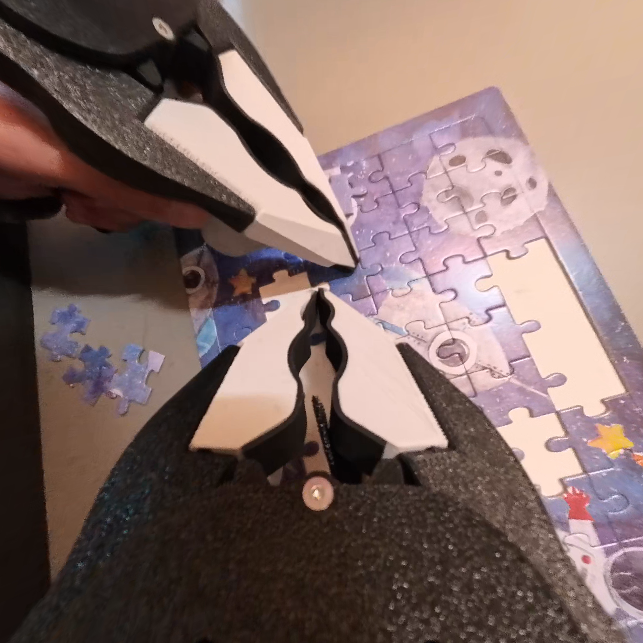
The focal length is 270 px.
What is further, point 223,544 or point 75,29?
point 75,29

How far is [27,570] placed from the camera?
150mm

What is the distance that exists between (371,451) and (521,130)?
19.1 centimetres

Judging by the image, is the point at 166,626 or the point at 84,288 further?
the point at 84,288

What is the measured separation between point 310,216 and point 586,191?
146mm

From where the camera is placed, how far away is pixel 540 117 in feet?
0.495

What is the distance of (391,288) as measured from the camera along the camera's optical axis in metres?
0.149

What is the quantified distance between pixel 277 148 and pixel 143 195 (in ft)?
0.187

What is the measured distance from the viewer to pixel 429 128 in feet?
0.529

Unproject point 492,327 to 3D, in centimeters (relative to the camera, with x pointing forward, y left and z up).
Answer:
(13.8, -8.7, -0.3)

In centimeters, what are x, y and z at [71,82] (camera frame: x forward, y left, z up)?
(6.9, 6.4, 6.1)

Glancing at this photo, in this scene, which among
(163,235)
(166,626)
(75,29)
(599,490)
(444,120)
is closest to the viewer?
(166,626)

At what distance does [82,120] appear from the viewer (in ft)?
0.225

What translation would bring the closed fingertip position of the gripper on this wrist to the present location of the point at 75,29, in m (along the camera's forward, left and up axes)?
(-0.084, 0.061, 0.058)

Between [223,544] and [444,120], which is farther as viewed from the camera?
[444,120]

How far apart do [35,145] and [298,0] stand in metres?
0.218

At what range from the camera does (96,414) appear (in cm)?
16.7

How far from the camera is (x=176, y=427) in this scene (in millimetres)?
68

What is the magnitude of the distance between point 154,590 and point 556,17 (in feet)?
0.977

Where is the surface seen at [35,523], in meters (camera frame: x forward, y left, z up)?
(0.157, 0.167, -0.118)

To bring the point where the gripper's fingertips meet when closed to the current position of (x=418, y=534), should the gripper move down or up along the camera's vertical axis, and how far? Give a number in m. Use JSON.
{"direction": "down", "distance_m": 0.052}

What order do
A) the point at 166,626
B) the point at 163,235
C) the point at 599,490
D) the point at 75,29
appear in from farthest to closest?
the point at 163,235
the point at 599,490
the point at 75,29
the point at 166,626

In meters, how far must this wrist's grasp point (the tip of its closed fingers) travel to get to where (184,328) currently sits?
0.088

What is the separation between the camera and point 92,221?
0.458ft

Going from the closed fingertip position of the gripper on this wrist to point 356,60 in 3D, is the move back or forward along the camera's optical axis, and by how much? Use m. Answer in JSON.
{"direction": "forward", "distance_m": 0.026}

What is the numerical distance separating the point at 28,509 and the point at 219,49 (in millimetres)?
257

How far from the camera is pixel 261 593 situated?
4.0 centimetres
